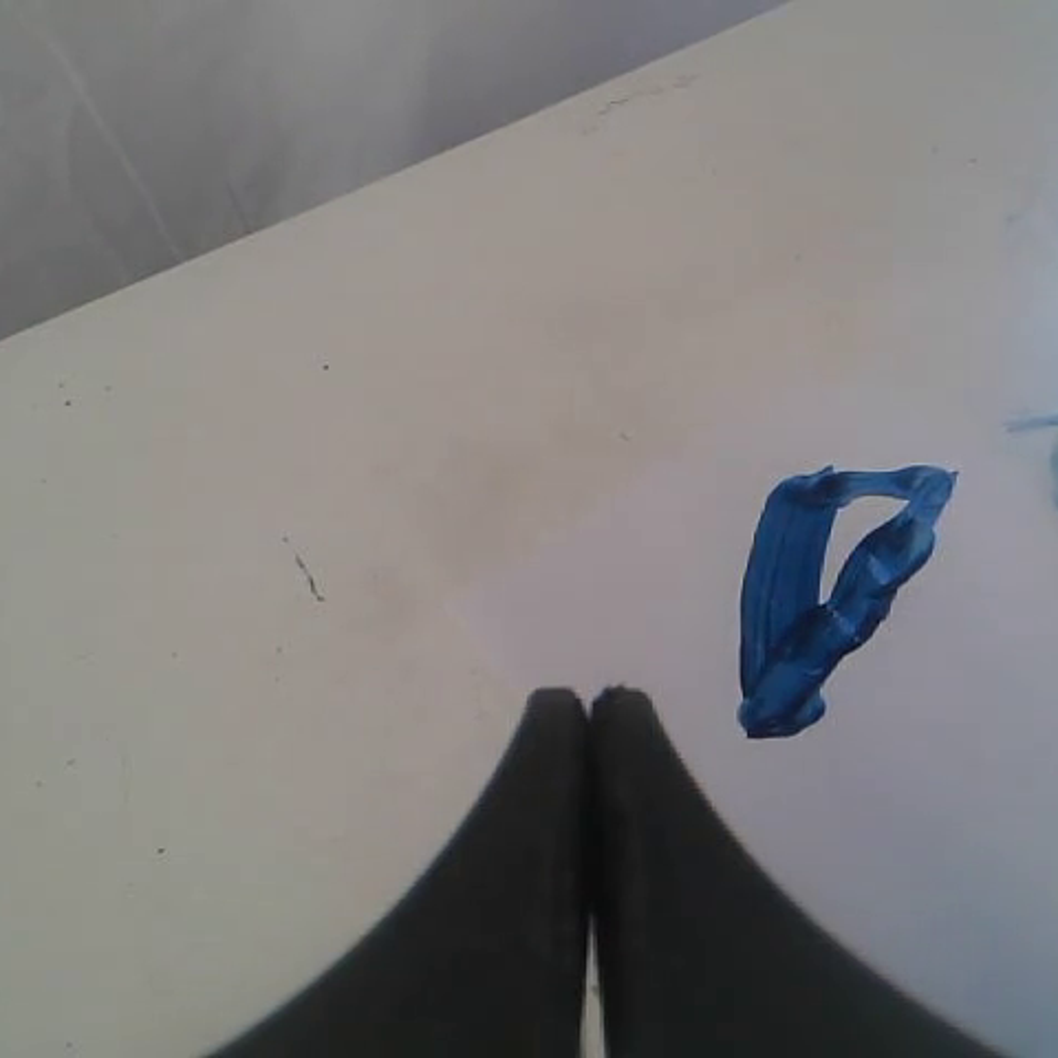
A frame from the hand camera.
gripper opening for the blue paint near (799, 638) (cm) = 5
